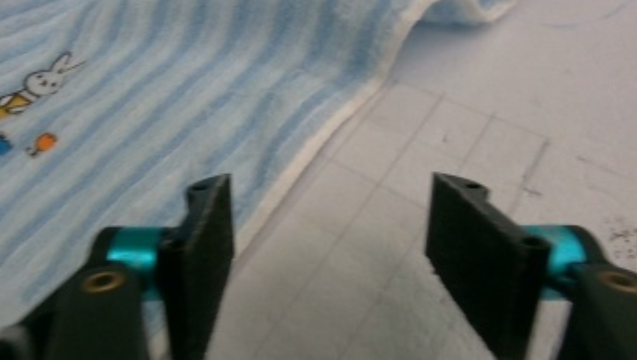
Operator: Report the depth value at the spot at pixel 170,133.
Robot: 15.6 cm
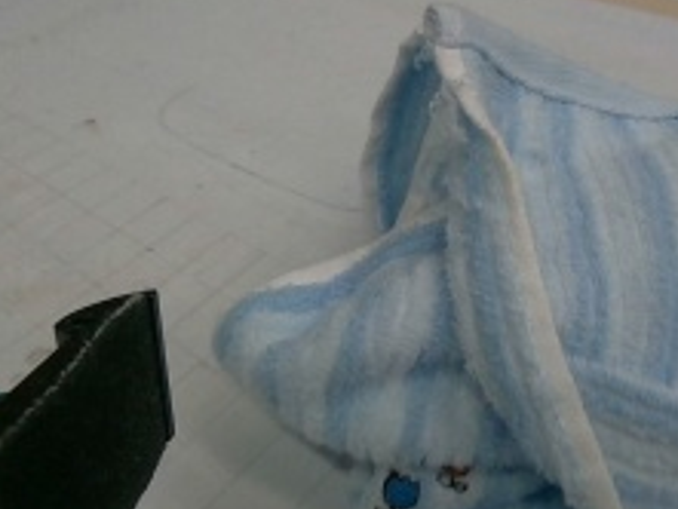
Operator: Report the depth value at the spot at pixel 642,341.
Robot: 13.7 cm
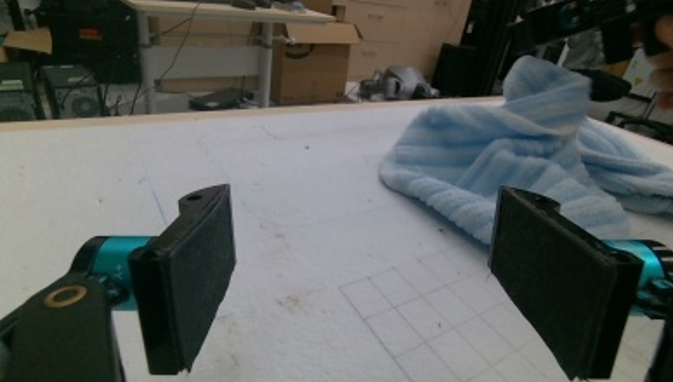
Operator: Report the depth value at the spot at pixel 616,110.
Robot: 321.7 cm
